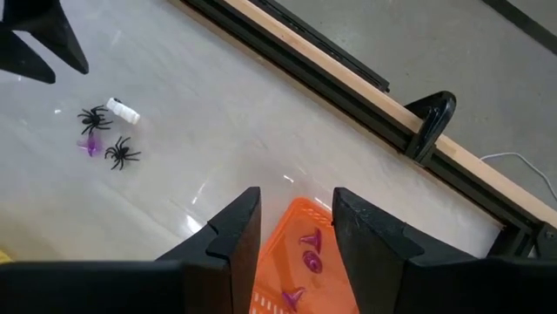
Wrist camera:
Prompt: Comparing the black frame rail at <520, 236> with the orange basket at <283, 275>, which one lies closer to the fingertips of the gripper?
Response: The orange basket

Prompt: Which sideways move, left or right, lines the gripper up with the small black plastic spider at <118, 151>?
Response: Left

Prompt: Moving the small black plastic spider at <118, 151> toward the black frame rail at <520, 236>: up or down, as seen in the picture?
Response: Down

